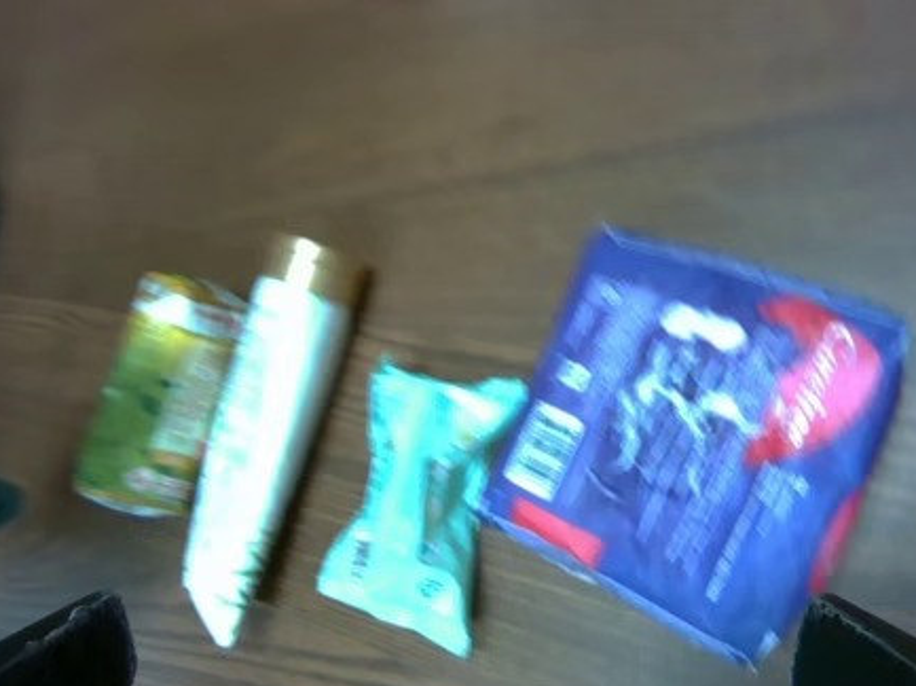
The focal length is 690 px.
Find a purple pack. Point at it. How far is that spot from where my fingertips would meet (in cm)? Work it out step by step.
Where the fingertips would meet: at (457, 630), depth ≈ 9.5 cm
Purple pack: at (684, 466), depth ≈ 23.7 cm
Forward = object depth − fingertip depth = 23.7 − 9.5 = 14.2 cm
Right of the fingertips ≈ 7.8 cm
Down from the fingertips ≈ -0.4 cm
Straight-line distance = √(forward² + right² + down²) = √(14.2² + 7.8² + (-0.4)²) = 16.2 cm
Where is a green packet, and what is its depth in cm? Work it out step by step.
Location: (396, 570)
Edge pixels: (392, 623), (446, 381)
Span in pixels = √((446 − 392)² + (623 − 381)²) = 248 px
True span ≈ 11.7 cm
Depth = focal length × true span / span in pixels = 690 × 11.7 / 248 = 32.6 cm
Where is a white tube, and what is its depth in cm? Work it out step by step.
Location: (299, 320)
Edge pixels: (206, 626), (320, 247)
Span in pixels = √((320 − 206)² + (626 − 247)²) = 396 px
True span ≈ 21.0 cm
Depth = focal length × true span / span in pixels = 690 × 21.0 / 396 = 36.6 cm
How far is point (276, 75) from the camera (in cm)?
45.8
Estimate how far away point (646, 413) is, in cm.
24.7
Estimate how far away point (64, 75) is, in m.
0.581
